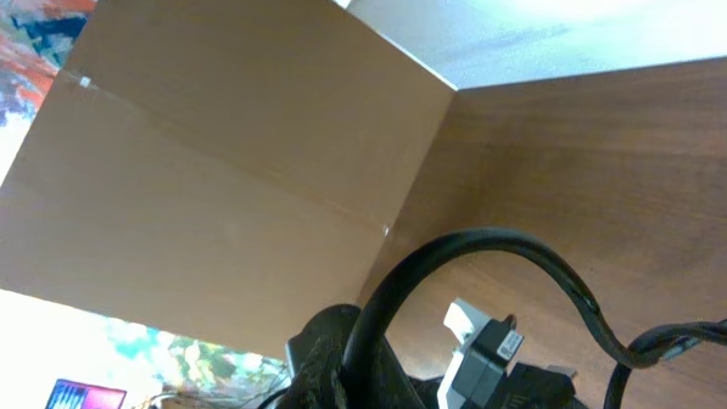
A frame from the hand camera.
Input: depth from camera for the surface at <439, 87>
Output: 101.8 cm
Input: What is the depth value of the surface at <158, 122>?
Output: 75.1 cm
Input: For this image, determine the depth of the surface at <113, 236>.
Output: 75.4 cm
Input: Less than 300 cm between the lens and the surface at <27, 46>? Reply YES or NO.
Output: YES
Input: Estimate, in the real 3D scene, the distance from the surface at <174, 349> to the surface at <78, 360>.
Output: 46.7 cm
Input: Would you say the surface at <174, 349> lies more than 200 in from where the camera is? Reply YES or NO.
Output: NO
